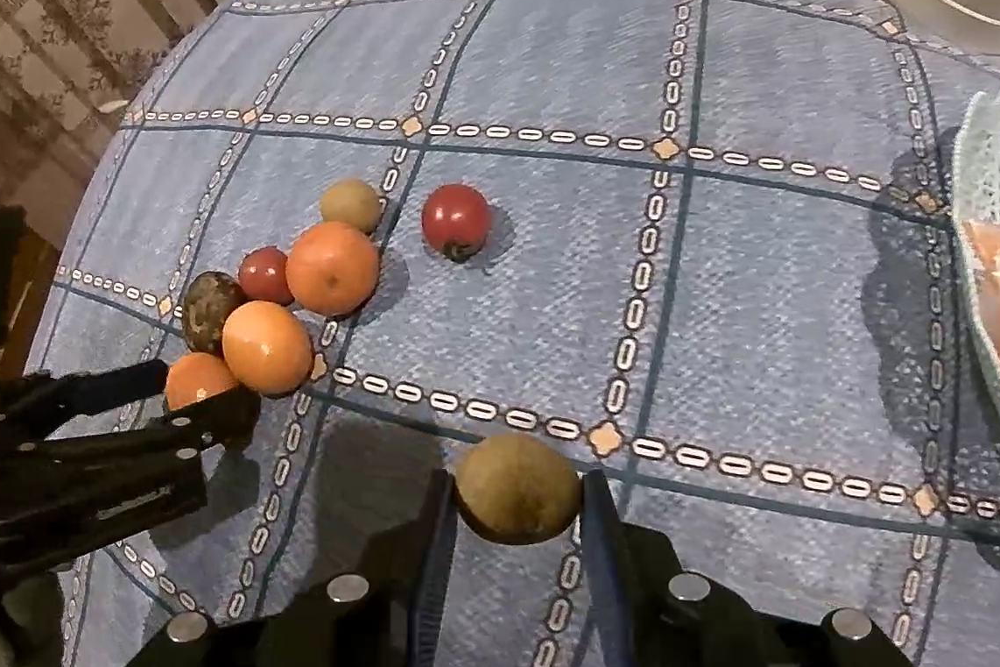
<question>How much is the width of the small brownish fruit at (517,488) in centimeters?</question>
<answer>roughly 2.8 cm</answer>
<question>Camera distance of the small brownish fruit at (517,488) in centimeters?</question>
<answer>roughly 11.4 cm</answer>
